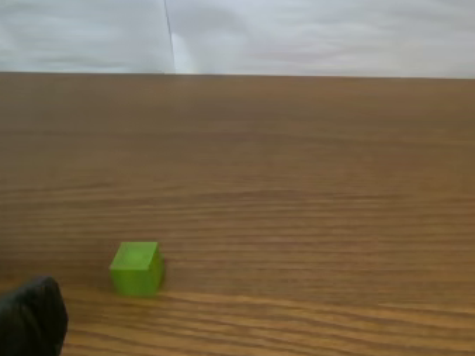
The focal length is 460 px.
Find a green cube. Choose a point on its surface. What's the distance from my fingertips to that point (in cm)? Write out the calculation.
Where the fingertips would meet: at (287, 304), depth ≈ 9.9 cm
Green cube: at (137, 268), depth ≈ 30.5 cm
Forward = object depth − fingertip depth = 30.5 − 9.9 = 20.6 cm
Right of the fingertips ≈ -9.9 cm
Down from the fingertips ≈ 4.0 cm
Distance = √(forward² + right² + down²) = √(20.6² + (-9.9)² + 4.0²) = 23.2 cm
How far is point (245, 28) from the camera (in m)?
0.618
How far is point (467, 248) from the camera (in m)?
0.346
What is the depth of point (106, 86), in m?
0.625
